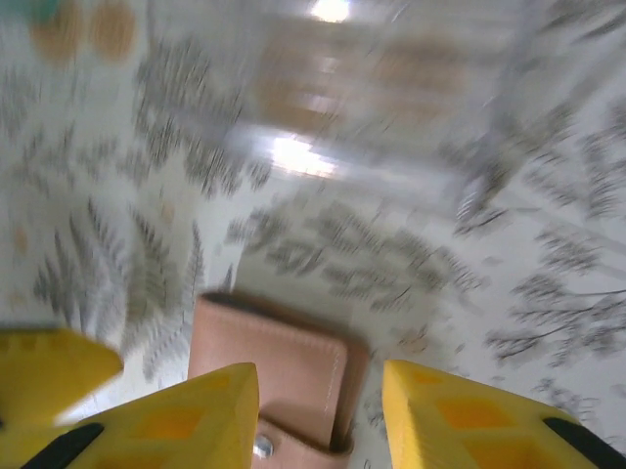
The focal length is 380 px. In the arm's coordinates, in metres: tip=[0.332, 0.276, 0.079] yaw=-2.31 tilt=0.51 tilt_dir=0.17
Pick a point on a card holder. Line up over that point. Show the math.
Card holder: pixel (279, 366)
Going straight down, the gripper lands at: (384, 303)
Gap right in the picture ≈ -0.038 m
Gap up in the picture ≈ -0.025 m
Picture right, in the arm's axes = (cos(yaw), sin(yaw)) = (cos(-2.31), sin(-2.31)) = (-0.674, -0.739)
Picture up, in the arm's axes = (-sin(yaw), cos(yaw)) = (0.739, -0.674)
Move = gap right * picture right + gap up * picture up = -0.038 * (-0.674, -0.739) + (-0.025) * (0.739, -0.674) = (0.007, 0.045) m
Target = tip + move = (0.332, 0.276) + (0.007, 0.045) = (0.339, 0.321) m
Distance to move = sqrt(0.007^2 + 0.045^2) = 0.046 m
Lined up already (within 0.02 m)? 0.046 >= 0.02, so no
